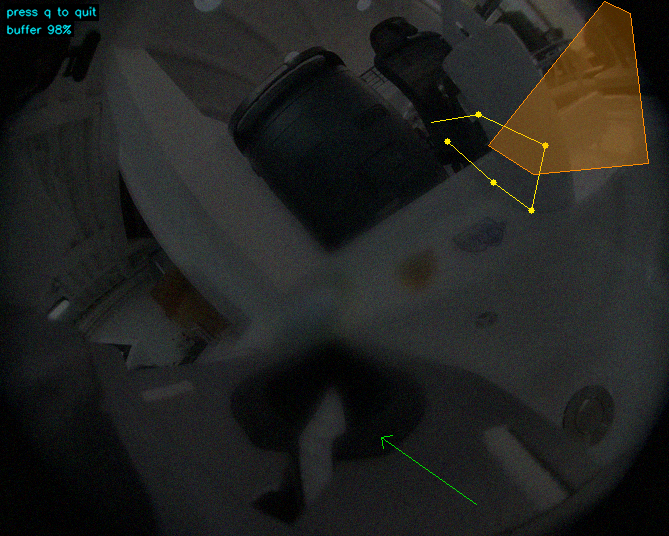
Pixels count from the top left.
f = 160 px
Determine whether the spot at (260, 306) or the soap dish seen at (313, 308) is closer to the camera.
The soap dish seen at (313, 308).
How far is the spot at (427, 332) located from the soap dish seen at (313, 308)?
0.106 m.
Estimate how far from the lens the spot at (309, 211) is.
0.513 m.
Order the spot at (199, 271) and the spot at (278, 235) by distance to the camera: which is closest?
The spot at (278, 235).
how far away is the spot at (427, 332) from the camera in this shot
0.097 m.
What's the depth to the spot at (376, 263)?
0.161 m.
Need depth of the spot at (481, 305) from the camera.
0.078 m.
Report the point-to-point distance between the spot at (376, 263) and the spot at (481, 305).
0.101 m.
